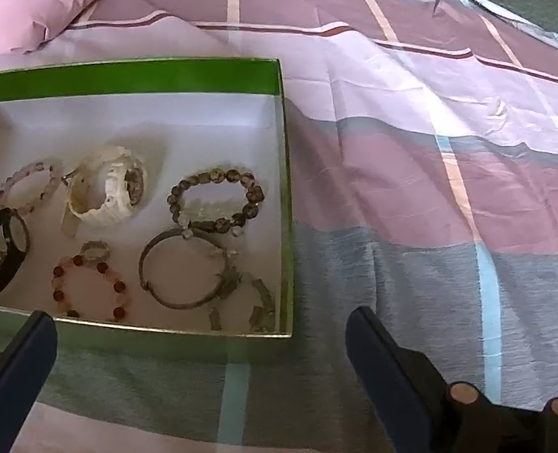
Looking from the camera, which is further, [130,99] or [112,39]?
[112,39]

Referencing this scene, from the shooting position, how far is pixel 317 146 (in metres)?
0.32

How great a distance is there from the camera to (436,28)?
468 mm

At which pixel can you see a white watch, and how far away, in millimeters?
(110, 187), 249 millimeters

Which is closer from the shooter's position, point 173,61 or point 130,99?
point 173,61

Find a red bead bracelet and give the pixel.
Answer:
(88, 286)

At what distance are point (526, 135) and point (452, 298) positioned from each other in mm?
238

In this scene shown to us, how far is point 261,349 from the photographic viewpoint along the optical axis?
0.20 metres

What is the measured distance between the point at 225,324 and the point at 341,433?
4.07 inches

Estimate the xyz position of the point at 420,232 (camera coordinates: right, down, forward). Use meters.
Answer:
(0.112, 0.006, 0.297)

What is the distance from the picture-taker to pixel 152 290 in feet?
0.83

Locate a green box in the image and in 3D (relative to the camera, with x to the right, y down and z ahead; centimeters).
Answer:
(114,71), at (-12.6, -12.2, 27.4)

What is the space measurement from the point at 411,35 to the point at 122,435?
1.705 ft

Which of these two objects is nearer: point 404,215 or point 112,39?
point 404,215

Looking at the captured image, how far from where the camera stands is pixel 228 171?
299 millimetres

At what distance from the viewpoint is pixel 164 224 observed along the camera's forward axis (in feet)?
0.92

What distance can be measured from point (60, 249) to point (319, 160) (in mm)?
212

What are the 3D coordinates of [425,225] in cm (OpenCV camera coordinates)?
(11.7, 0.0, 30.1)

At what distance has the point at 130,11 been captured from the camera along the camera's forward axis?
436 millimetres

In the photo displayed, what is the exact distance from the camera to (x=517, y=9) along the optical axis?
1.851 ft
